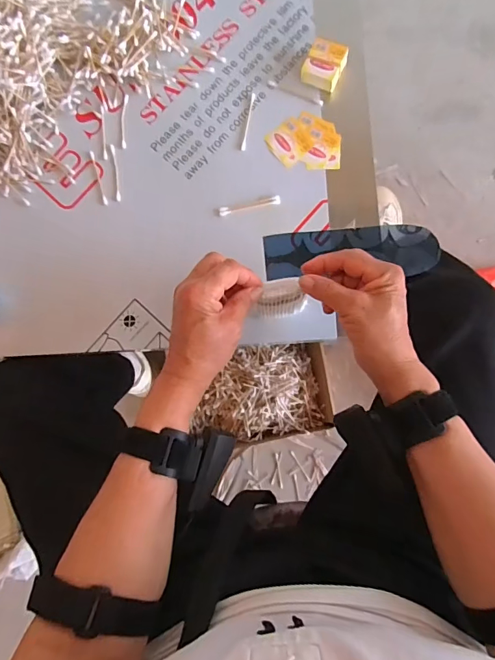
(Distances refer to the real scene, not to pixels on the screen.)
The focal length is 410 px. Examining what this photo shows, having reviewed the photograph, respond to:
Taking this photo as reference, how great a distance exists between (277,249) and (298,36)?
0.876 feet

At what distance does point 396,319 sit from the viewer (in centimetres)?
33.5

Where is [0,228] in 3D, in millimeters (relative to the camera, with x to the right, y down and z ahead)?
(-302, -125, 509)

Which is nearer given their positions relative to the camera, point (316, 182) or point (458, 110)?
point (316, 182)

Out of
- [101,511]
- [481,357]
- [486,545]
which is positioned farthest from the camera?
[481,357]

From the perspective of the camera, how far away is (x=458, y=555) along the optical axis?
28.7cm

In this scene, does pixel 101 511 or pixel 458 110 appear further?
pixel 458 110

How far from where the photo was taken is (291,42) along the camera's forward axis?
49.3 centimetres

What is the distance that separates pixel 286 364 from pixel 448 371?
0.428 m

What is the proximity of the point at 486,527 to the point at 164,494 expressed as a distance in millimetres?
230

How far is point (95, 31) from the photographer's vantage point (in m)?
0.491

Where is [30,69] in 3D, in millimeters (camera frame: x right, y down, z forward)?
(-251, -302, 473)

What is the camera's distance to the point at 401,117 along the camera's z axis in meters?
0.922

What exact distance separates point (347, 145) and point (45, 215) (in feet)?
1.221

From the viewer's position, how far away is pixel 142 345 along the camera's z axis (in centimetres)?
47.8

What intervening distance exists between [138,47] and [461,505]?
1.898 ft

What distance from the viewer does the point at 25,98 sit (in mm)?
486

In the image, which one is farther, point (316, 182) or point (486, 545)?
point (316, 182)

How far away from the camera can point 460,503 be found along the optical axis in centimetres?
29.1

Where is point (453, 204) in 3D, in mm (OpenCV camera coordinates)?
(456, -279, 902)

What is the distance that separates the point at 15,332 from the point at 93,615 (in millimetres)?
366

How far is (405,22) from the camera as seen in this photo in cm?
88.6

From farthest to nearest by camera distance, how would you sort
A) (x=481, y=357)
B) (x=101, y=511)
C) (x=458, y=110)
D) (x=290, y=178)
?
(x=458, y=110) > (x=290, y=178) > (x=481, y=357) > (x=101, y=511)
